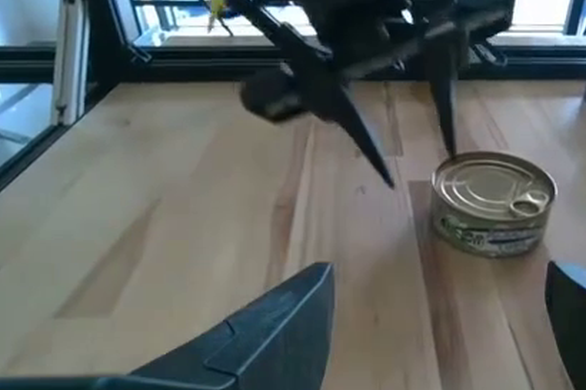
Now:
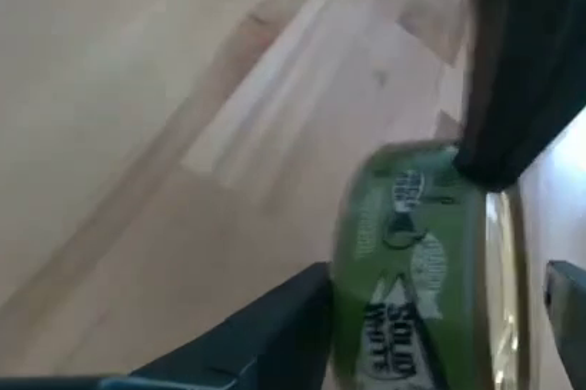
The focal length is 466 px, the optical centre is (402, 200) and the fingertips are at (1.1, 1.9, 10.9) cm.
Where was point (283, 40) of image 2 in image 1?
[299, 206]
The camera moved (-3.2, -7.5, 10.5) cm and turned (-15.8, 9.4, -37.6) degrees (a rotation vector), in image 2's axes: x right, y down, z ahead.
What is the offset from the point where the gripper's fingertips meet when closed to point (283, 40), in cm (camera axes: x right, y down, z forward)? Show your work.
Match in image 1: (299, 206)
Lens distortion: small
With the camera's turn undone = (299, 206) rotated by (15.8, -9.4, 37.6) degrees = (276, -18)
Shift in y = -18 − 40 = -58 px
Pixels from centre = -18 − 200 = -218 px
Depth = (focal length × move down − pixels from centre × move ahead) / shift = (466 × (-7.5) − (-218) × 10.5) / (-58) = (-3495 − (-2289)) / (-58) = -1206 / (-58) = 20.8 cm
Right of the camera = (x − centre x) × depth / focal length = (283 − 402) × 20.8 / 466 = -5.3 cm
Down from the camera = (y − centre y) × depth / focal length = (40 − 200) × 20.8 / 466 = -7.1 cm
From the fingertips = (right, down, depth) − fingertips = (-5.3, -7.1, 20.8) − (1.1, 1.9, 10.9) = (-6.4, -9.0, 9.9) cm
Would the fingertips close on that exact spot? no
